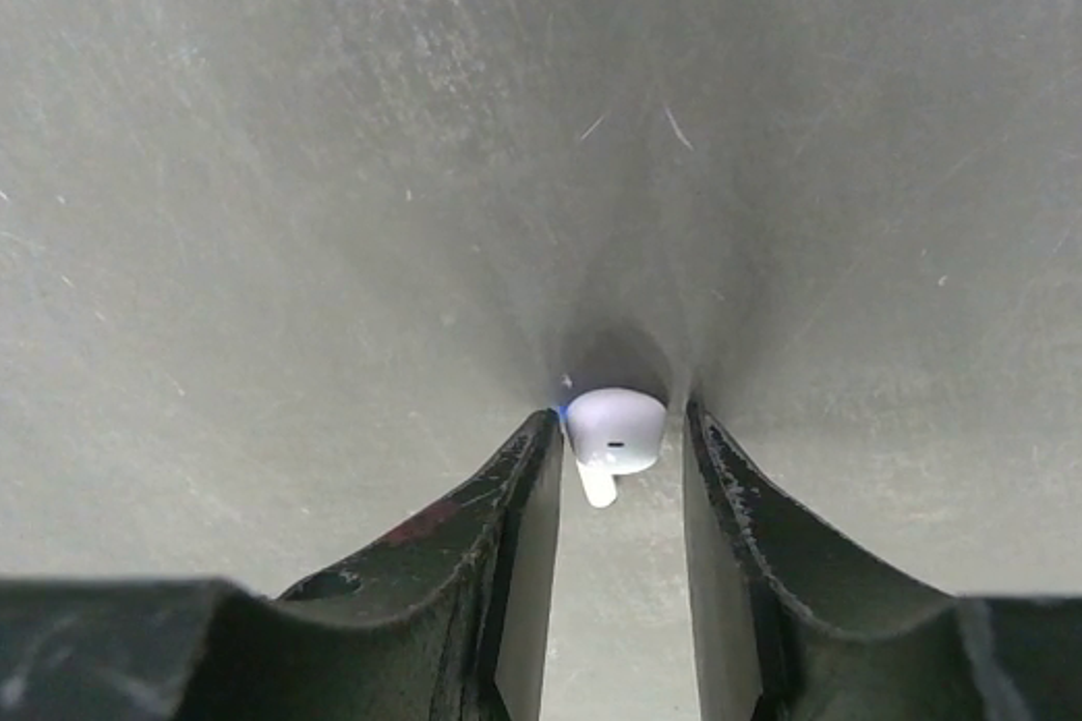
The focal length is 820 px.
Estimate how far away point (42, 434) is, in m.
0.190
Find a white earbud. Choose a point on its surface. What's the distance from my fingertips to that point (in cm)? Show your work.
Where the fingertips would meet: at (621, 423), depth ≈ 14.9 cm
White earbud: at (616, 425), depth ≈ 14.7 cm
Ahead = object depth - fingertip depth = 14.7 - 14.9 = -0.2 cm
Right of the fingertips ≈ -0.1 cm
Down from the fingertips ≈ 0.0 cm
Distance = √(ahead² + right² + down²) = √((-0.2)² + (-0.1)² + 0.0²) = 0.2 cm
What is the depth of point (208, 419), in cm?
17.6
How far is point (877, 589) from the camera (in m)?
0.072
